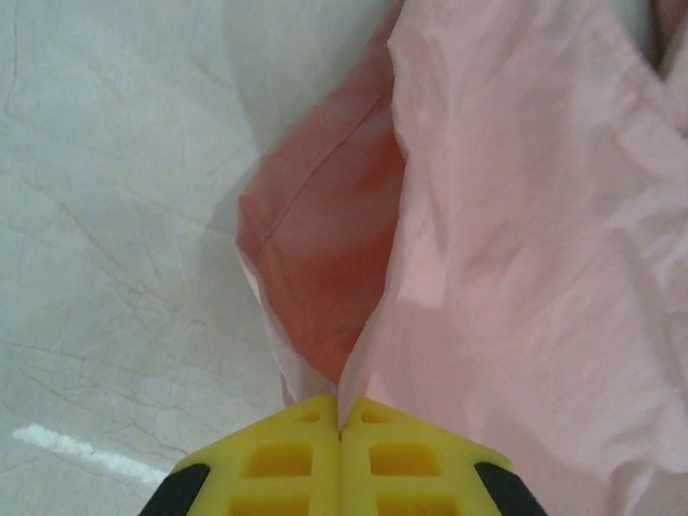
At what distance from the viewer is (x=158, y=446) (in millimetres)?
159

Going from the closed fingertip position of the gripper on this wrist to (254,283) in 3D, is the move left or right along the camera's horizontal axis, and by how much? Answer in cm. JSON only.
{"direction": "left", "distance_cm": 3.3}

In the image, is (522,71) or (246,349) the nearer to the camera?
(246,349)

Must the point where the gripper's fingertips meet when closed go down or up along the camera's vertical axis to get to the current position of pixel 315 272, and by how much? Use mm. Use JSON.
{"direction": "up", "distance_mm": 30}

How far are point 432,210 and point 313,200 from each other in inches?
2.26

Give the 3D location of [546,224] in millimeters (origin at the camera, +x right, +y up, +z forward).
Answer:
(110, 19, 221)

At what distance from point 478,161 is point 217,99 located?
0.406 feet

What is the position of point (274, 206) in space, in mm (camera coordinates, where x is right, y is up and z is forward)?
(-24, 20, 162)

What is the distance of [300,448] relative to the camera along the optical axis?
0.070 meters

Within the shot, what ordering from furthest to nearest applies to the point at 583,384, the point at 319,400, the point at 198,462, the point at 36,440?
the point at 583,384
the point at 36,440
the point at 319,400
the point at 198,462

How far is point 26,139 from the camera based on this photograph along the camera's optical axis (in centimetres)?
13.5

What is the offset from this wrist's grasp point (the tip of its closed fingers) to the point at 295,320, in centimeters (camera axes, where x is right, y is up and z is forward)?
(-1.7, 1.1, 7.0)

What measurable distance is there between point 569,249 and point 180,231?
0.648ft

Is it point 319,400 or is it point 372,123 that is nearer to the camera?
point 319,400

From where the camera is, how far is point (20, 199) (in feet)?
0.444

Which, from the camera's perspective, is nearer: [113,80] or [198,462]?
[198,462]

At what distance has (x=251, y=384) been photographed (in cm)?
17.3

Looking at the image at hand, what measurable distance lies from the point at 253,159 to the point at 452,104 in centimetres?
9.9

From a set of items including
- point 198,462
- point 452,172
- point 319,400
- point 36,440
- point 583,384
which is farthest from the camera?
point 583,384

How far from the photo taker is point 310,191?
0.166 meters

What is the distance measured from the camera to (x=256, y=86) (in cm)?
16.7

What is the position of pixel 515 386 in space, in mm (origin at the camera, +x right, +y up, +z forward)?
(92, -66, 218)

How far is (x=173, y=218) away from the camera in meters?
0.156

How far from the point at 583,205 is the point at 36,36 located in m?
0.255

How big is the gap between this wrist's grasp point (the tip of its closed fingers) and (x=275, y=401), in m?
0.093

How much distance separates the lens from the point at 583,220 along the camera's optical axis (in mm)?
232

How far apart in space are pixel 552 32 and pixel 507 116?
0.180ft
